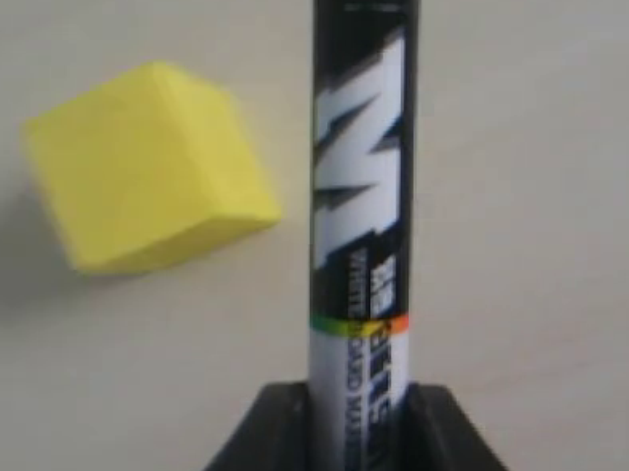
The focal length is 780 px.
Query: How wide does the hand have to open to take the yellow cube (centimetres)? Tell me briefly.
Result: About 8 centimetres, judging by the image.
